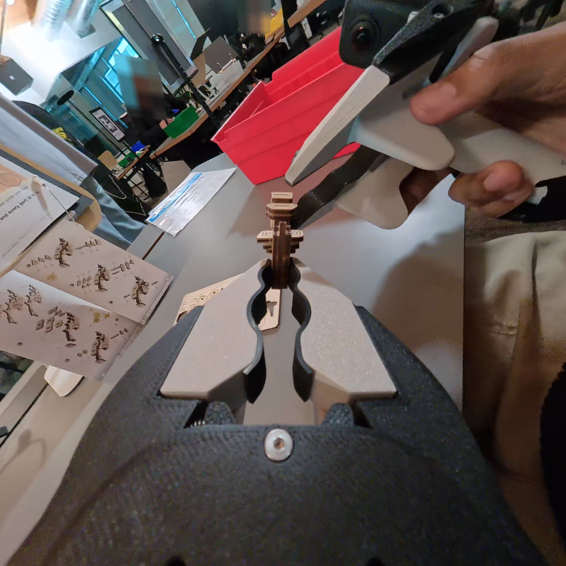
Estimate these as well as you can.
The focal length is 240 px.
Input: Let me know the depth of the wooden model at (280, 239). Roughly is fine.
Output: 5 inches
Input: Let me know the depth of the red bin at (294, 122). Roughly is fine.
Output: 13 inches
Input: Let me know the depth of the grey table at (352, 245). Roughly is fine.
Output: 9 inches
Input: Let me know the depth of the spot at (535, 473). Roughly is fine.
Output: 6 inches
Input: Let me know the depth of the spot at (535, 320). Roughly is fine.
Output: 7 inches
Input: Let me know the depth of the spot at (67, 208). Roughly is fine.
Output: 14 inches
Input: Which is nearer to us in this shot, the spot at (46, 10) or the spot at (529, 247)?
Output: The spot at (529, 247)
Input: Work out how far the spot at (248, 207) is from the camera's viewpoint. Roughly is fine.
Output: 16 inches
